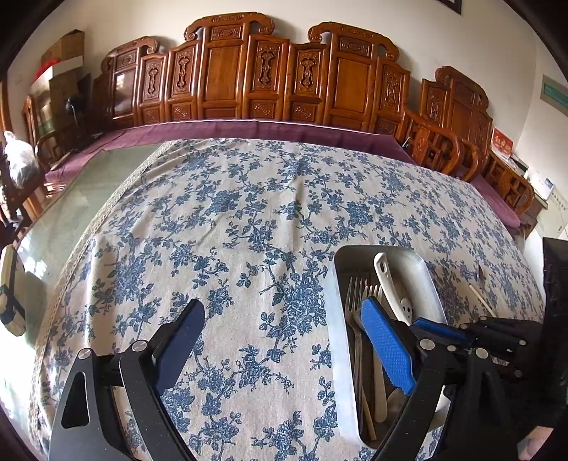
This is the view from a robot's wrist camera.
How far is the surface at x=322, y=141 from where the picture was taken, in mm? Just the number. 850
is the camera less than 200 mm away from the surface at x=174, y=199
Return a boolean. false
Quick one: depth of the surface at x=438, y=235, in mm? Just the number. 344
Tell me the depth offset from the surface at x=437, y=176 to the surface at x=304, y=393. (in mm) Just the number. -371
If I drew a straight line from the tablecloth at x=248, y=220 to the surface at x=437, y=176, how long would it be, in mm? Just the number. 606
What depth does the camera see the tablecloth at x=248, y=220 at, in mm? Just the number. 323
